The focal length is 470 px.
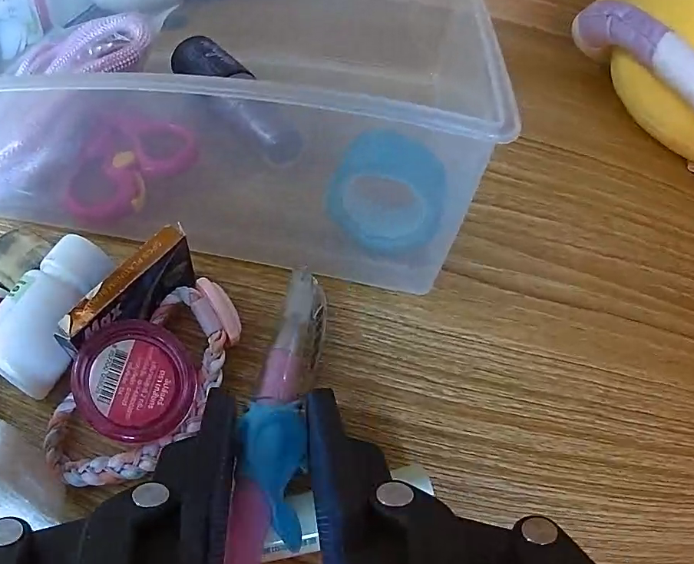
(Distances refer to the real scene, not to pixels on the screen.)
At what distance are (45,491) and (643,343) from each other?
203mm

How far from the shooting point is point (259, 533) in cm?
9.3

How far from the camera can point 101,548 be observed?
0.057m

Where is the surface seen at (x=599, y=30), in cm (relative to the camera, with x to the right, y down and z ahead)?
(14.2, -13.1, 20.2)

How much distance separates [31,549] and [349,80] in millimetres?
244

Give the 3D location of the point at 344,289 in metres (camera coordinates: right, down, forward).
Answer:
(-0.001, 0.002, 0.161)

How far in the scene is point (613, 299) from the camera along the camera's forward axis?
168 mm

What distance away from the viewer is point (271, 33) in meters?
0.244

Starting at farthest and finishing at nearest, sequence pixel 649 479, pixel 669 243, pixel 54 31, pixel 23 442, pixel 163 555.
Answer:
pixel 54 31
pixel 669 243
pixel 649 479
pixel 23 442
pixel 163 555

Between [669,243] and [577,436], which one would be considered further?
[669,243]

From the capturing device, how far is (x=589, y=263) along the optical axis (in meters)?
0.178

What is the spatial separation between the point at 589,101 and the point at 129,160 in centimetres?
26.5

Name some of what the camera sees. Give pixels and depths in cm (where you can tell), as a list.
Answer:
- bin (490, 86): 11.4 cm
- pink cord (90, 48)
- pink tin (133, 382): 11.9 cm
- white bottle (41, 316): 11.5 cm
- blue tape roll (386, 194): 12.5 cm

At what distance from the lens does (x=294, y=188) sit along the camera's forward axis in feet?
0.422

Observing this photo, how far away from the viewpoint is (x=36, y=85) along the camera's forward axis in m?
0.104

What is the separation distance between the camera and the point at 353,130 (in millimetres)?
108

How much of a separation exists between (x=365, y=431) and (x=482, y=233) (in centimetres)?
9.2

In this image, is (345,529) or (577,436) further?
(577,436)
